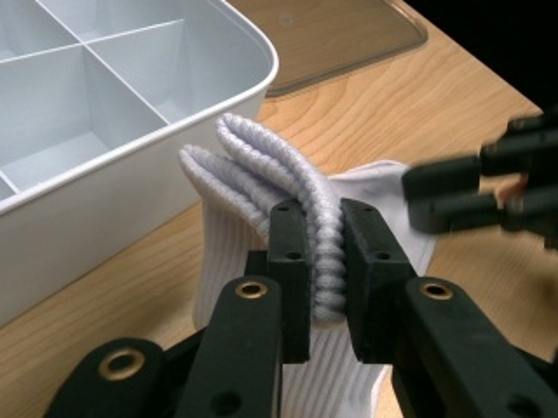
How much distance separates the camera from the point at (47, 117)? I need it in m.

Approx. 0.271 m

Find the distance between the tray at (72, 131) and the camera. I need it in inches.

Approx. 11.4 in

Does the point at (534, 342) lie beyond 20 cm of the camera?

Yes

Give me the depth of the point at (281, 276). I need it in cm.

Approx. 8.0 cm

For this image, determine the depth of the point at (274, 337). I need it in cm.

Approx. 6.1 cm

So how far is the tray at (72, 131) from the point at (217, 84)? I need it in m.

Approx. 0.117 m

